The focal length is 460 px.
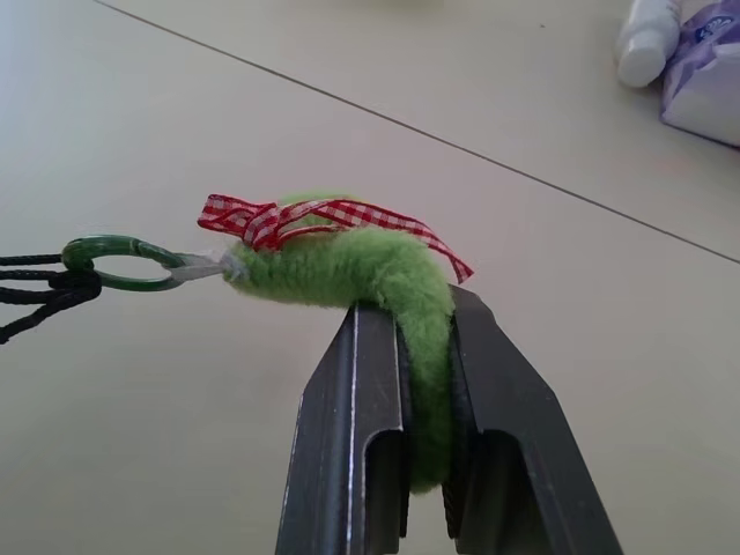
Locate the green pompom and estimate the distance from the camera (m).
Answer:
(357, 272), 0.083 m

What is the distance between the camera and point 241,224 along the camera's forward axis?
9.9 centimetres

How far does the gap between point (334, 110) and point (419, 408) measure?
0.727ft

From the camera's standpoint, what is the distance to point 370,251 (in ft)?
0.272

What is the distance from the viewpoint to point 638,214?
239 mm

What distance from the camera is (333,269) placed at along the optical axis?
8.6 cm

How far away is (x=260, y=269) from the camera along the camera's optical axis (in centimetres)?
9.3

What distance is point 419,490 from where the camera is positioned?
6.7 centimetres

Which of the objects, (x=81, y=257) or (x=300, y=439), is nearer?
(x=300, y=439)

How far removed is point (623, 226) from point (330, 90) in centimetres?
17.7

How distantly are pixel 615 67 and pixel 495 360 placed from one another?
0.378 m

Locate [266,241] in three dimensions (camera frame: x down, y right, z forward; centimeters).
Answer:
(-0.7, -2.0, 9.3)

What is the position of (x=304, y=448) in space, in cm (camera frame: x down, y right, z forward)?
(2.2, -0.8, 5.9)

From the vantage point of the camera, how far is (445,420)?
65 mm

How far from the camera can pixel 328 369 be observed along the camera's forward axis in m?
0.067

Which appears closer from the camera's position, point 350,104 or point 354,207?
point 354,207
